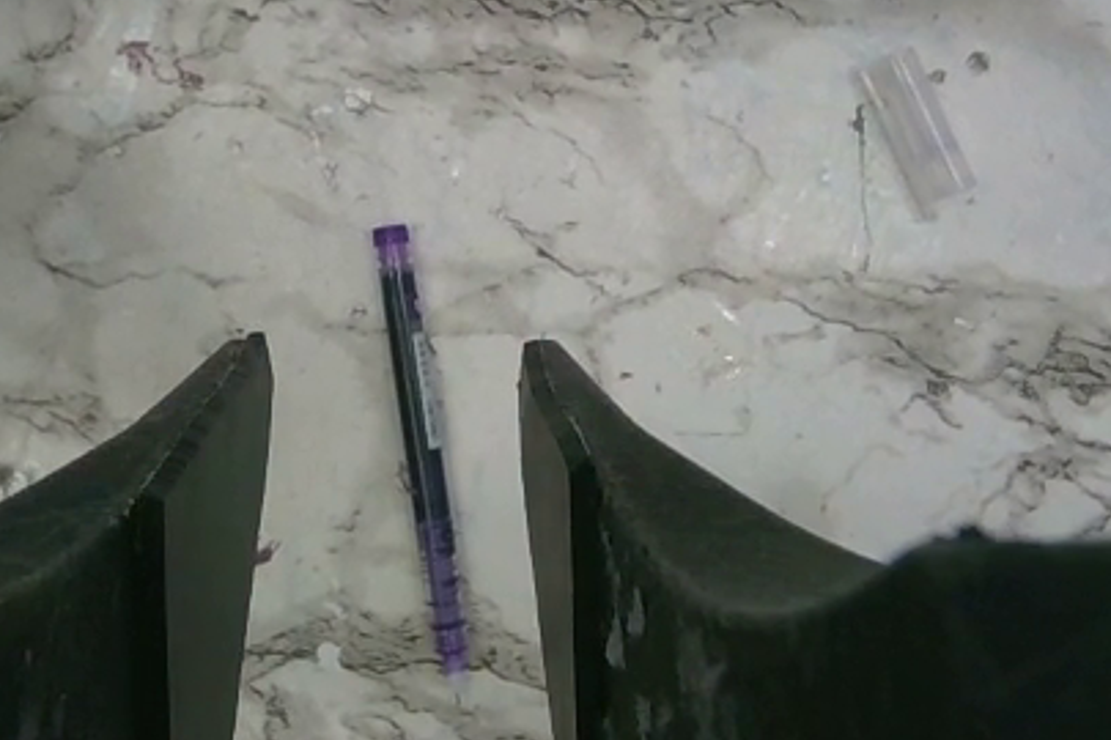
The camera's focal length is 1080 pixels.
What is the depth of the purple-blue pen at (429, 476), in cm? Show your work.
Physical size: about 12.2 cm
Edge pixels: (394, 224), (459, 689)
Apparent size = sqrt((459 - 394)^2 + (689 - 224)^2) = 470 px
Depth = focal length * physical size / apparent size = 1080 * 12.2 / 470 = 28.0 cm
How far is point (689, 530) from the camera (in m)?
0.082
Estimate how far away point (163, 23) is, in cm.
29.2
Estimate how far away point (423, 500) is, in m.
0.275
